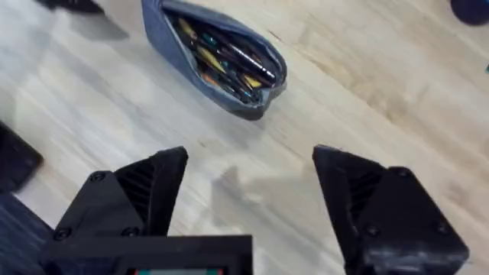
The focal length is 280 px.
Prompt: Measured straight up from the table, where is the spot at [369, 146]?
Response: Around 0.0cm

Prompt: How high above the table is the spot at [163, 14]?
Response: Around 9.2cm

